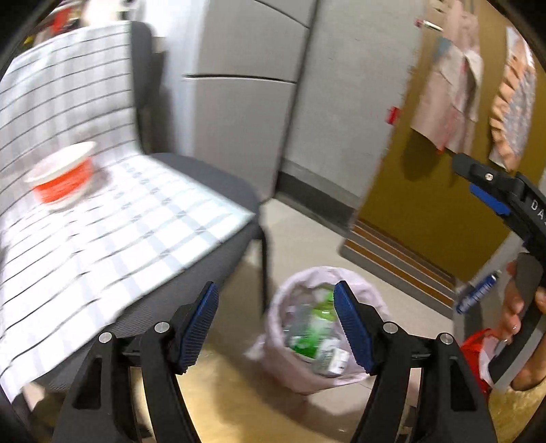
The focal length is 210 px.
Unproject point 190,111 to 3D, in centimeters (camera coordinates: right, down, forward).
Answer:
(-20.4, -29.3, 42.0)

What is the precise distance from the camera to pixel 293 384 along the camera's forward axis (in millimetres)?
328

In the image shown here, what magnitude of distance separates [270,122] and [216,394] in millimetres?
909

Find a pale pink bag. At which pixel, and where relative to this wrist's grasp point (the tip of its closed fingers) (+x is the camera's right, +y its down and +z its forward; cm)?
(283, 361), offset (1.4, 18.4, 17.9)

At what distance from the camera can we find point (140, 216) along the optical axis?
0.716 feet

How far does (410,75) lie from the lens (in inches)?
19.65

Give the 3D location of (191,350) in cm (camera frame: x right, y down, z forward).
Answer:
(-3.4, 4.8, 7.2)

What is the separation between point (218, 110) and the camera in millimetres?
486

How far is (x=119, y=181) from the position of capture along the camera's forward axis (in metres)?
0.275

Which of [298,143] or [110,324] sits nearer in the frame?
[110,324]

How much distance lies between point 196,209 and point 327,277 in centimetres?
32.9

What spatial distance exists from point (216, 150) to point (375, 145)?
24.51 inches

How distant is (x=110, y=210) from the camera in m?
0.218

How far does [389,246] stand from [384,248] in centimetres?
3.0

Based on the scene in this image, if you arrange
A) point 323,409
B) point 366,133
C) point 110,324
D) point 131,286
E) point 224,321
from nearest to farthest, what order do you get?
point 110,324 → point 131,286 → point 323,409 → point 224,321 → point 366,133

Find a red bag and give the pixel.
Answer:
(475,354)

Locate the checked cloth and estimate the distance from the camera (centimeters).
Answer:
[113,222], 20.3 centimeters

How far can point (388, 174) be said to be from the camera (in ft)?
2.483

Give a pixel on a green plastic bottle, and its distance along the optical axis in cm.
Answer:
(312, 327), 48.8 cm

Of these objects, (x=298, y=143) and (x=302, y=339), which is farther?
(x=298, y=143)

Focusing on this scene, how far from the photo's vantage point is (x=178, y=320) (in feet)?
0.257
